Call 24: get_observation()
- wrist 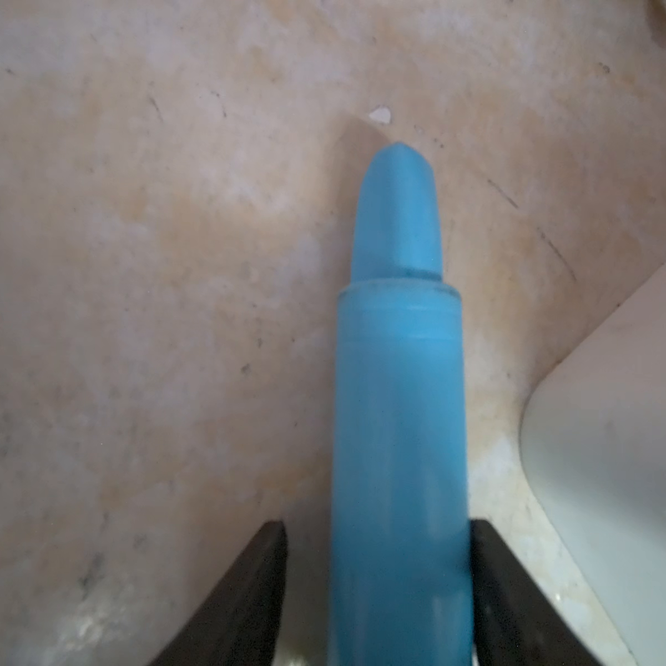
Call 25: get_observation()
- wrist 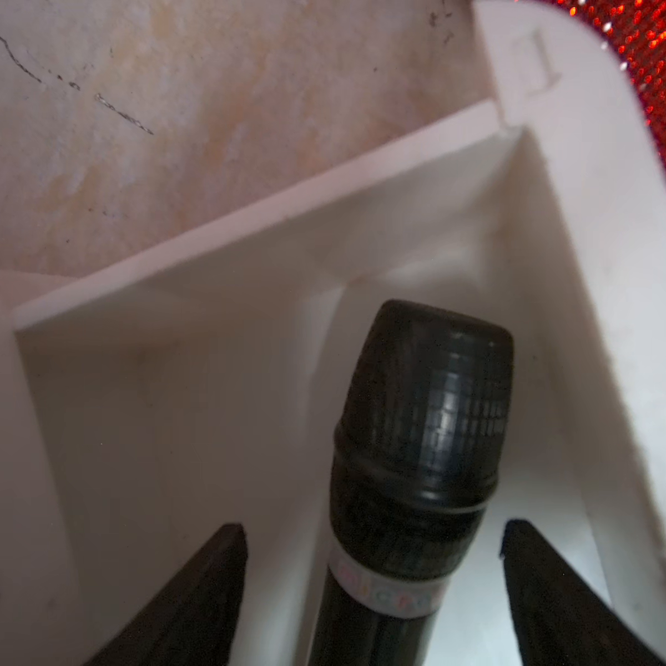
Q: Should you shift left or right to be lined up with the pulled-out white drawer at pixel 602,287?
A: right
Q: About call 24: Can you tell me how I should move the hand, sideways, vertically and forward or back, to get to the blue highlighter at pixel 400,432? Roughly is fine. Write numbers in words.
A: right one centimetre, up three centimetres and back zero centimetres
